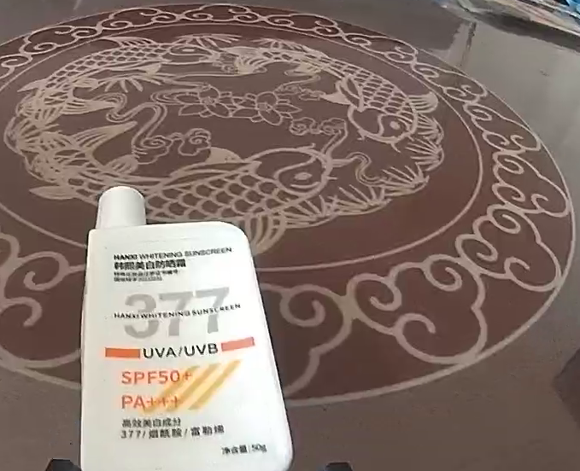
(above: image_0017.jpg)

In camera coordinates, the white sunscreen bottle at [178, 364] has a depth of 121 mm.
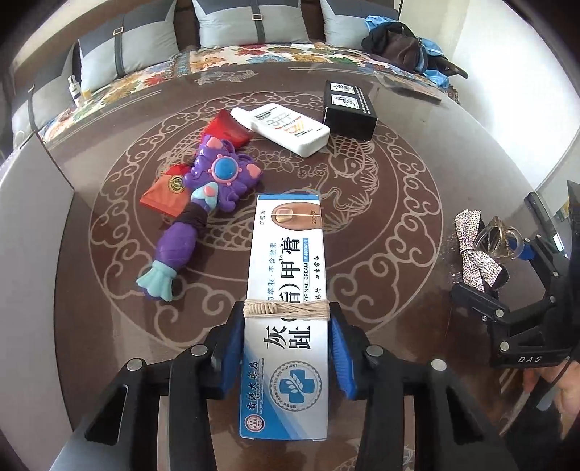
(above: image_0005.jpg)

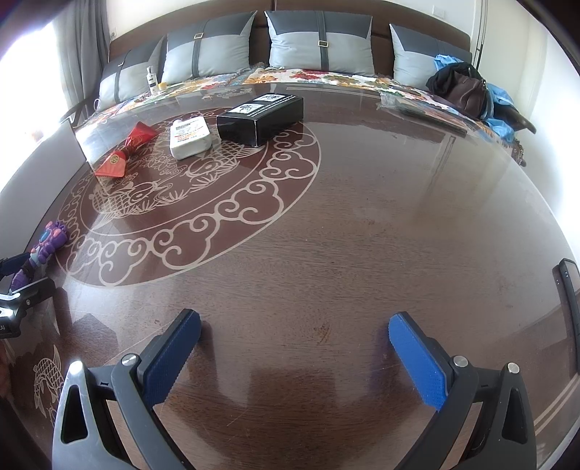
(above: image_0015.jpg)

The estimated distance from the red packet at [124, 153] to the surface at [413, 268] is 328 mm.
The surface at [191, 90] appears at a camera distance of 689 mm.
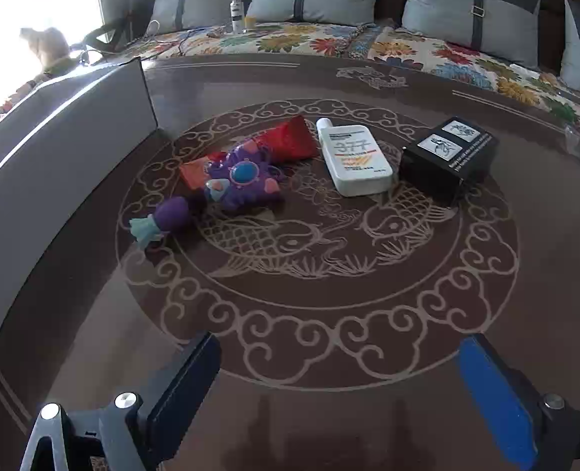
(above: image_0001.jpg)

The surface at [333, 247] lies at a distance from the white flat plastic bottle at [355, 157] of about 91 mm.
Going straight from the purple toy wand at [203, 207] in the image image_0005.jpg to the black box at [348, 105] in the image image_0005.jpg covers 186 mm.
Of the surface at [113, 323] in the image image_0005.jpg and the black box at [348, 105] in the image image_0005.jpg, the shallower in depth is the surface at [113, 323] in the image image_0005.jpg.
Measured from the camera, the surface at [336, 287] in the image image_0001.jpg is 193 mm away.
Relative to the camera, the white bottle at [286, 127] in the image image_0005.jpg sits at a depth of 196 mm.
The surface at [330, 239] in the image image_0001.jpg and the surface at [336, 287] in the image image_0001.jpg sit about 39 mm from each other.
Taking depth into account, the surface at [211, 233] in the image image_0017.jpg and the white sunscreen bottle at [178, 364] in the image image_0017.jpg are 48 mm apart.
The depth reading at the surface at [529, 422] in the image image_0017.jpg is 148 mm.
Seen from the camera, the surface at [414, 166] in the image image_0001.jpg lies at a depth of 235 mm.
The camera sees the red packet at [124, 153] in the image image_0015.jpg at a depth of 202 mm.
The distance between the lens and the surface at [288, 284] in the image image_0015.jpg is 127 mm.
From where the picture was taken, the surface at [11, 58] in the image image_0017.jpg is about 283 mm away.
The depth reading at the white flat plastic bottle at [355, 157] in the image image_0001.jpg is 256 mm.
